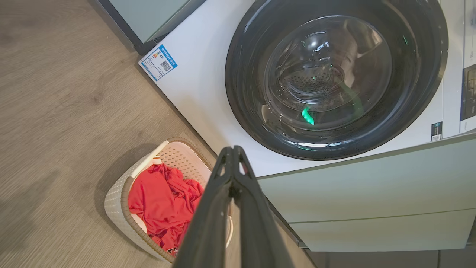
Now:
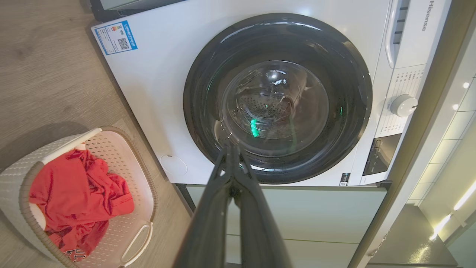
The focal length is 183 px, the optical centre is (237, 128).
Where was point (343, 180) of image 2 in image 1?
[434, 133]
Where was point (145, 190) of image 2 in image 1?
hidden
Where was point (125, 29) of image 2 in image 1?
[163, 52]
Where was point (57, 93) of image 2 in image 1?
[129, 123]
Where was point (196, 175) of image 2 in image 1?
[262, 168]
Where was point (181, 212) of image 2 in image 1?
hidden
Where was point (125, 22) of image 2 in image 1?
[161, 46]
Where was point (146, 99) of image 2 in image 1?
[197, 108]
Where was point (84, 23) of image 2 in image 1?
[133, 61]
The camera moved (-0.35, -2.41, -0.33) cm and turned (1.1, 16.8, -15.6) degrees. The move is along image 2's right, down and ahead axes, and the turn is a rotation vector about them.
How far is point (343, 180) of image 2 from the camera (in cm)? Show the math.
Match in image 1: (434, 133)
Lens distortion: too large to triangulate
Depth ≈ 59.7 cm
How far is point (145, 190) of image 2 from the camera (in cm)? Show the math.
Match in image 1: hidden, so can't triangulate
Depth ≈ 48.8 cm
